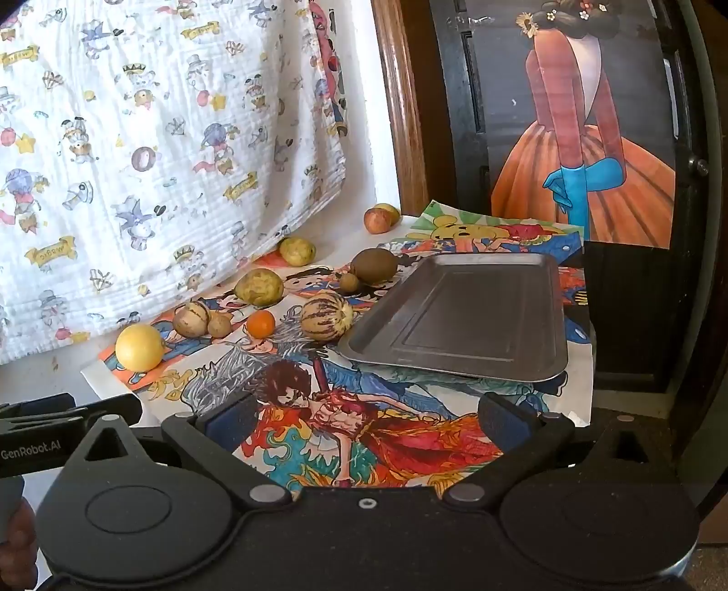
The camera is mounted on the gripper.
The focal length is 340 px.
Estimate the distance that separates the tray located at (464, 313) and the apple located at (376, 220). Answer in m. 0.436
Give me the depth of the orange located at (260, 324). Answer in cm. 36.3
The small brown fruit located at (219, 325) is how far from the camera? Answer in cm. 38.8
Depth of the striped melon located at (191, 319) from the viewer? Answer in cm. 37.1
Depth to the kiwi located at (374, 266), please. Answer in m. 0.461
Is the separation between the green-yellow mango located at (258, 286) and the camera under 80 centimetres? Yes.
